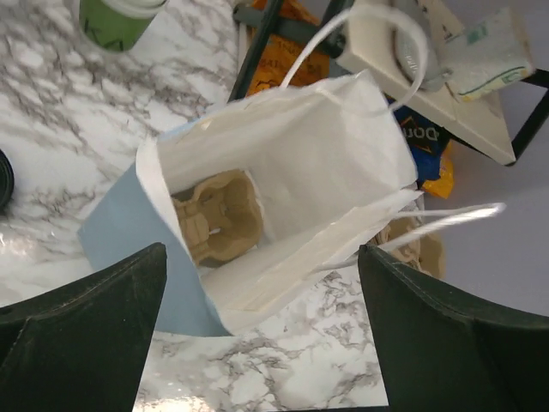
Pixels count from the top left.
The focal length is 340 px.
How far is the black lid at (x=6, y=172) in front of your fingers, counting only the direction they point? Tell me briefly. Estimated 14.6 centimetres.
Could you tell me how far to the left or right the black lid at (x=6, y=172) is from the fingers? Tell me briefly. Looks like 24.7 centimetres left.
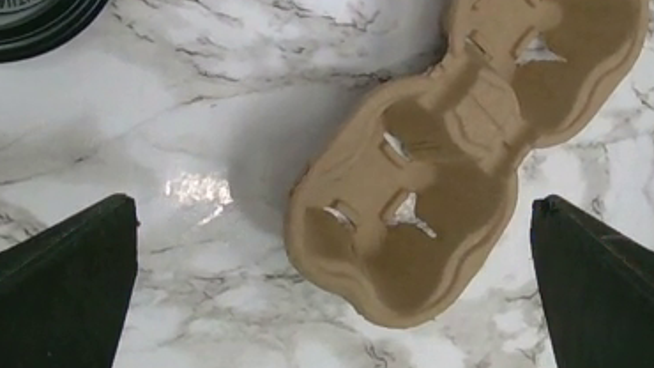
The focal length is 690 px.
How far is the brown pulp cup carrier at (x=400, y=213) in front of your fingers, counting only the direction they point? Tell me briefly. Estimated 11.1 centimetres.
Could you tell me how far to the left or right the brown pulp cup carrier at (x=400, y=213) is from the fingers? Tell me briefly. Looks like 2.5 centimetres right.
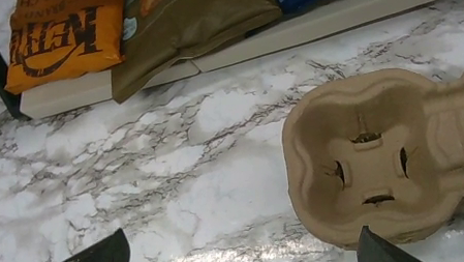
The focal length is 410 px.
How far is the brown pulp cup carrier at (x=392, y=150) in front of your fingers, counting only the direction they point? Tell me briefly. Estimated 12.4 centimetres.
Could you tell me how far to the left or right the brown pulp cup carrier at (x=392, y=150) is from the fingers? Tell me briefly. Looks like 10.2 centimetres right.
